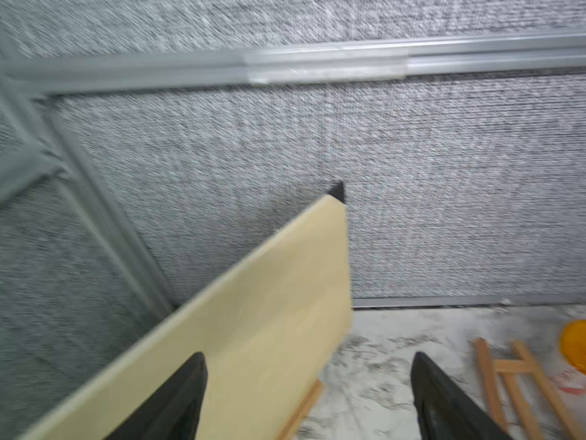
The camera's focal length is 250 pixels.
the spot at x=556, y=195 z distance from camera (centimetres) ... 41.8
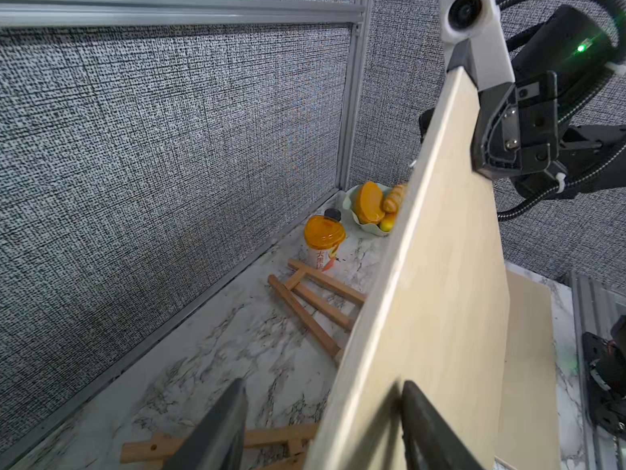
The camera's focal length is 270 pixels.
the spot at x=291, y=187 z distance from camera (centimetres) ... 78.6
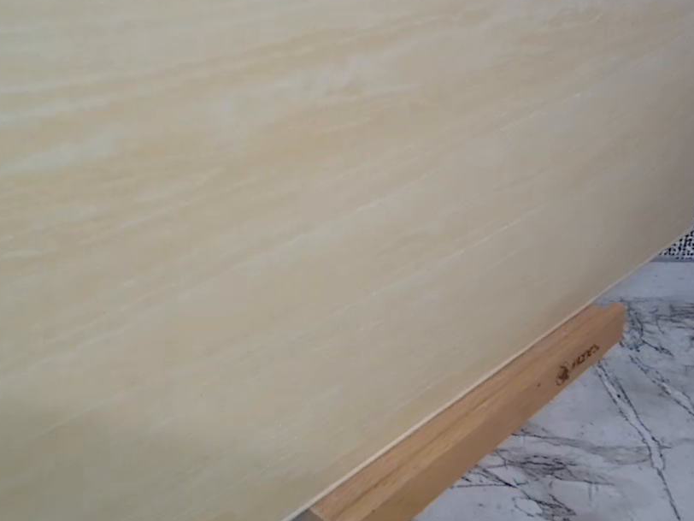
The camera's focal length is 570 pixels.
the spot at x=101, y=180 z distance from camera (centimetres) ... 12.2
